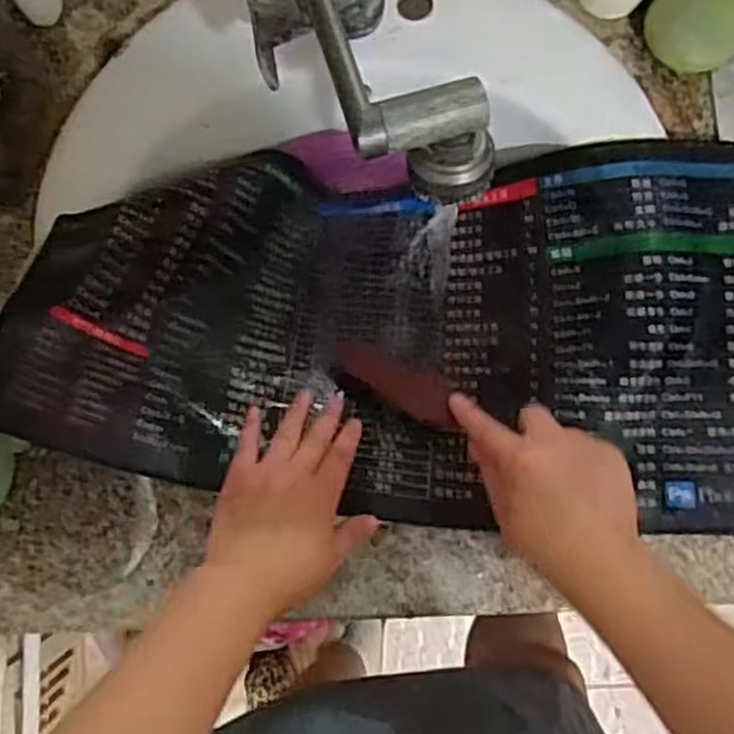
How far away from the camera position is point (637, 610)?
45.0cm

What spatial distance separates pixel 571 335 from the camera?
2.007 ft

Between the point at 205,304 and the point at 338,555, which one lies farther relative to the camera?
the point at 205,304

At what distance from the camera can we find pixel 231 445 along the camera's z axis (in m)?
0.57

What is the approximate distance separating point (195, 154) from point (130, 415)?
0.22 m

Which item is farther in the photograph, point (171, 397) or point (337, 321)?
point (337, 321)

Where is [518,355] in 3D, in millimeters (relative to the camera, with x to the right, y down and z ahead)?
(117, -10, 622)

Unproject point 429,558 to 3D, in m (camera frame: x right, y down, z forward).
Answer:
(0.045, 0.140, 0.598)

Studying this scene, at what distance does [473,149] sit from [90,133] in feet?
1.07

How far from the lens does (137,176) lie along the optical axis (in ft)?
2.00

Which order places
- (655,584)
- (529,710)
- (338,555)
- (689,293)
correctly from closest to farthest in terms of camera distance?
(655,584) < (338,555) < (689,293) < (529,710)

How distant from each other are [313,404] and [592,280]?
0.23 m

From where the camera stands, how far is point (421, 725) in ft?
2.13

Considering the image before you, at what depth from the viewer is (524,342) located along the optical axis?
62.4 cm

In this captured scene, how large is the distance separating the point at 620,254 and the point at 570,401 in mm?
120

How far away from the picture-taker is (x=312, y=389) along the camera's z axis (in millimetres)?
613

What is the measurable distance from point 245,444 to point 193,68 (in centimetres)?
29.4

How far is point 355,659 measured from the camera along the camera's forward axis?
1145 millimetres

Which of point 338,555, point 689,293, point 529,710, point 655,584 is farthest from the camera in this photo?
point 529,710

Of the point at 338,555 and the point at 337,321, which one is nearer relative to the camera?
the point at 338,555

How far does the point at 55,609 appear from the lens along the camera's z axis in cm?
58.2

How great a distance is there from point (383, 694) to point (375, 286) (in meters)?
0.35

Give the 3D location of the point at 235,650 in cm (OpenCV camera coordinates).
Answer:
(-7.3, 15.7, 45.2)
